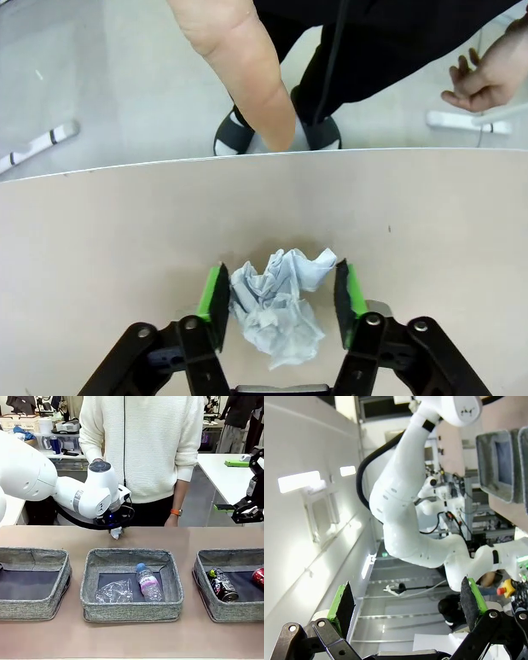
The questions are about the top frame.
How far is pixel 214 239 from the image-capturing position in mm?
162

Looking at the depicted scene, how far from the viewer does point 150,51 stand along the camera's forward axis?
1026 millimetres

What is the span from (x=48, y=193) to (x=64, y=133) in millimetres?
1085

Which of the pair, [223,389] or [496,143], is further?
[496,143]

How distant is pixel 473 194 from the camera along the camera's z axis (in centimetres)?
16.8

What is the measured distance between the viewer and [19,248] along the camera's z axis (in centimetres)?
15.8

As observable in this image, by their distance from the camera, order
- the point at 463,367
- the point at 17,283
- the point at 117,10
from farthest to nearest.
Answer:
the point at 117,10 → the point at 17,283 → the point at 463,367

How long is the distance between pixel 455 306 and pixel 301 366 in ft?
0.36

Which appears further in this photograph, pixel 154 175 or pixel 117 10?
pixel 117 10

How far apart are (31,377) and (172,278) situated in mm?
159

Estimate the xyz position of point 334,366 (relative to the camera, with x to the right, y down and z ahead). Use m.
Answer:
(0.043, 0.103, 0.166)

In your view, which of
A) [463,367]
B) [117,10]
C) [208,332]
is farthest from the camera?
[117,10]

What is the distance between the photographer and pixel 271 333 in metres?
0.13

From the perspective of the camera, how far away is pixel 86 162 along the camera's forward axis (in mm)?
1024

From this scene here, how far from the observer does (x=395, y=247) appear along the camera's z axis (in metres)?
0.17

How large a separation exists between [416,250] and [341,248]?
48 mm

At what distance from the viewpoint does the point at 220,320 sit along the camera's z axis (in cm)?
11.9

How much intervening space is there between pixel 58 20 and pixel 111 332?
1463mm

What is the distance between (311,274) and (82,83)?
48.89 inches

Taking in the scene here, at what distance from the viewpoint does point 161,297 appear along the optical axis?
0.531 ft

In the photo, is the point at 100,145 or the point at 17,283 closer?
the point at 17,283

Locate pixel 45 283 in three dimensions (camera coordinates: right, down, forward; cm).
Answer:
(-14.1, 5.4, 15.9)

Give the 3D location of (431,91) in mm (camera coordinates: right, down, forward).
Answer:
(669, -425, 1057)
